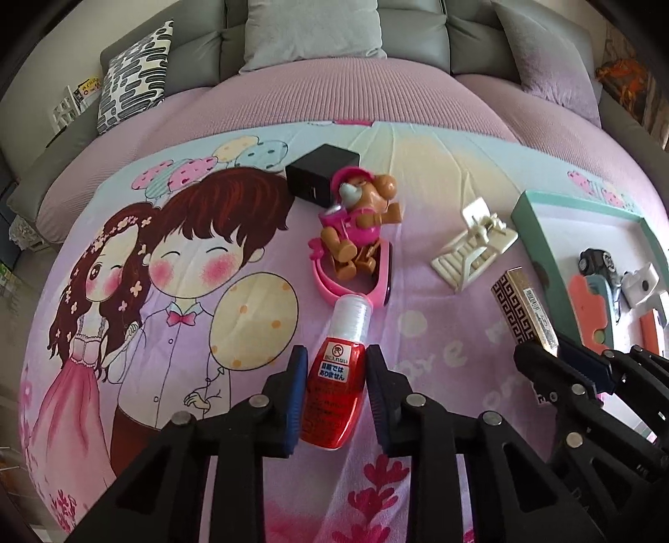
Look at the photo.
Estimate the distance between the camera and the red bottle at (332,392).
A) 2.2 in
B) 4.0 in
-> B
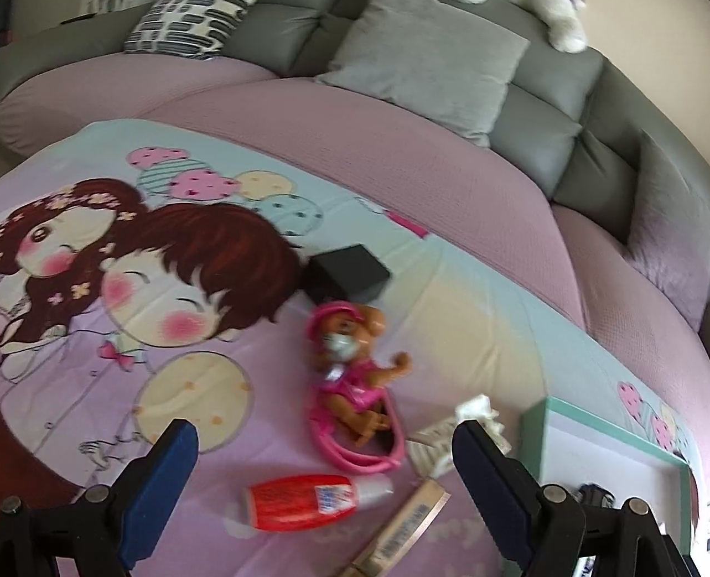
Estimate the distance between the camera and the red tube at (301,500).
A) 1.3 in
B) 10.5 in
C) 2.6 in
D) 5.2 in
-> D
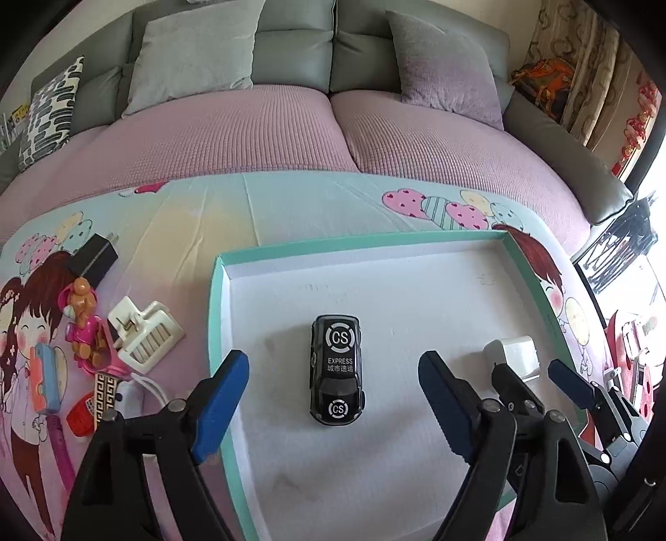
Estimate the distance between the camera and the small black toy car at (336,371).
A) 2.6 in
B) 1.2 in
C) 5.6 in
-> C
